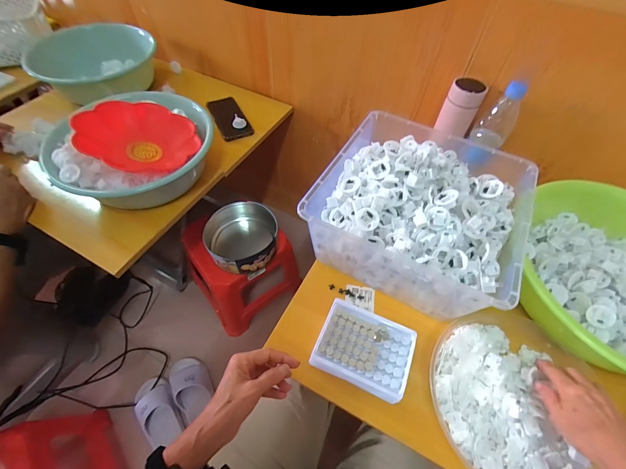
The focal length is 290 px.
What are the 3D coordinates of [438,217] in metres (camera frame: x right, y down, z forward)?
(0.173, -0.023, 0.403)

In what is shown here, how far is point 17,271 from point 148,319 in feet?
1.477

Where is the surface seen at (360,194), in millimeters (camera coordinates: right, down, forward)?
(73, -61, 453)

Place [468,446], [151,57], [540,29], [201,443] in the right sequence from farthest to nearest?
[151,57], [540,29], [468,446], [201,443]

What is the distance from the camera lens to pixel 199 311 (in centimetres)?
101.1

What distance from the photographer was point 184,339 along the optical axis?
0.967m

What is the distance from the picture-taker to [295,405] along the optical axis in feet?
1.430

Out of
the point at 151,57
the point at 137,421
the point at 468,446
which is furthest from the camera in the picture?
the point at 151,57

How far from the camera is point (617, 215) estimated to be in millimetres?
522

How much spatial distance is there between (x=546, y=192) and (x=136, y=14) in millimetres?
1252

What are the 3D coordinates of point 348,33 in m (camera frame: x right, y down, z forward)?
(0.078, -0.437, 0.643)

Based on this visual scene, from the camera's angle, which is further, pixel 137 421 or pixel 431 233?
pixel 137 421

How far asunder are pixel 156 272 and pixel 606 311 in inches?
46.22

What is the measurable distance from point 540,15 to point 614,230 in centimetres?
39.1

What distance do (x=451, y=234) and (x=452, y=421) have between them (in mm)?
248

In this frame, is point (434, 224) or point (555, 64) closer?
point (434, 224)

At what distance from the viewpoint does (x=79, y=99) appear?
2.767 feet

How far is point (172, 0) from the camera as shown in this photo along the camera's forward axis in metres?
0.770

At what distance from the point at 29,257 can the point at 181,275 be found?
1.362 ft

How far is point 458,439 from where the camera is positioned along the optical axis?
37.3 cm

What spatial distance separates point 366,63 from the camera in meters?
0.665

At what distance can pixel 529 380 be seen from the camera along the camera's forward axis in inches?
16.03

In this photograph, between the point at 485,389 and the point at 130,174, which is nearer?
the point at 485,389
